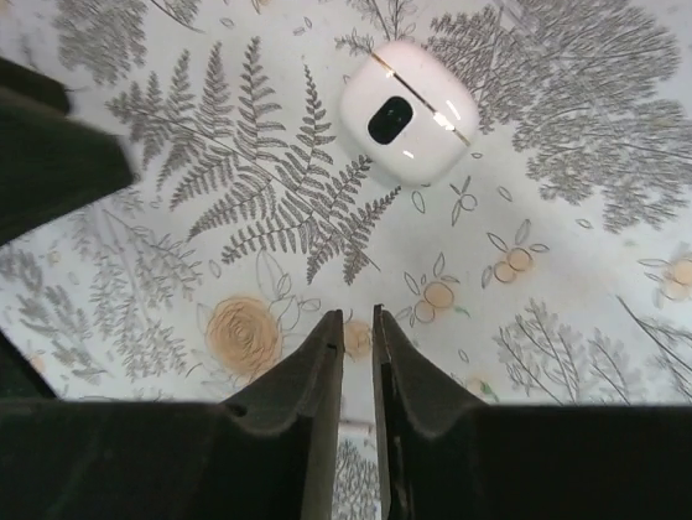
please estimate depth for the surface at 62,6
25 cm
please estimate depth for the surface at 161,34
24 cm
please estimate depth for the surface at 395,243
21 cm
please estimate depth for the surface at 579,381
20 cm
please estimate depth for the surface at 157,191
25 cm
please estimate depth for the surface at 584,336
19 cm
